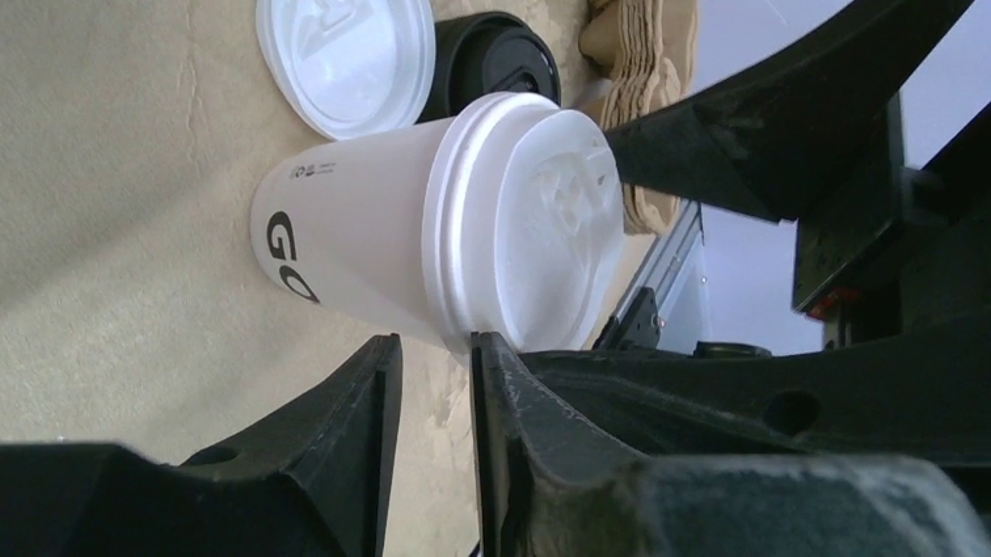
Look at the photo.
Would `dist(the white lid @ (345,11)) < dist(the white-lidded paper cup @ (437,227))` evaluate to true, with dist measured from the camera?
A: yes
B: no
B
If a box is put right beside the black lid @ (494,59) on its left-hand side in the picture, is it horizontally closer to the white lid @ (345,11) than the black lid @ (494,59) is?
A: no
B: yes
B
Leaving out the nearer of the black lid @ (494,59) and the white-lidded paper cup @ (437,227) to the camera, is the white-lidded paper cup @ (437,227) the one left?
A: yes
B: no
B
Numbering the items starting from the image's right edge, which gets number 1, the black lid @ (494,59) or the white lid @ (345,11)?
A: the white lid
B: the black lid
B
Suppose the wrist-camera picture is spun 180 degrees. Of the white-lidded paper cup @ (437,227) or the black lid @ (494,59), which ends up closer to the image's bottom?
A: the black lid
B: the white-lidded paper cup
A
